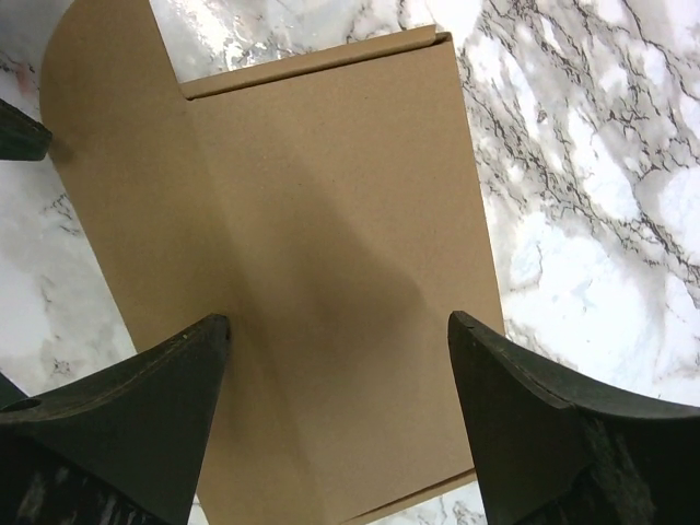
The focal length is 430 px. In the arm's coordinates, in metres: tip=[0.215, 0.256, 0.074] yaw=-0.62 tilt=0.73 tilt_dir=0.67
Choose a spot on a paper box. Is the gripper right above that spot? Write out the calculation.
Paper box: pixel (328, 219)
Where the gripper would land: (330, 314)
Offset right in the picture ≈ 0.000 m
Offset up in the picture ≈ 0.036 m
Picture right, in the arm's axes = (cos(yaw), sin(yaw)) = (cos(-0.62), sin(-0.62)) = (0.814, -0.581)
Picture up, in the arm's axes = (-sin(yaw), cos(yaw)) = (0.581, 0.814)
Move = offset right * picture right + offset up * picture up = 0.000 * (0.814, -0.581) + 0.036 * (0.581, 0.814) = (0.021, 0.029) m
Target = tip + move = (0.215, 0.256) + (0.021, 0.029) = (0.236, 0.285) m
Distance to move = sqrt(0.021^2 + 0.029^2) = 0.036 m
Lined up (within 0.02 m)? 0.036 >= 0.02, so no
